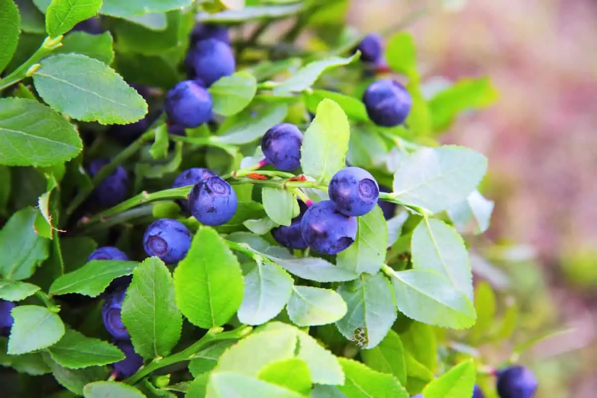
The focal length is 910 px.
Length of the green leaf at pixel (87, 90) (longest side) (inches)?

0.7 inches

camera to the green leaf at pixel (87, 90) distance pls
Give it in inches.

5.2 inches

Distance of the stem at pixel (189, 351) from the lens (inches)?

5.1 inches

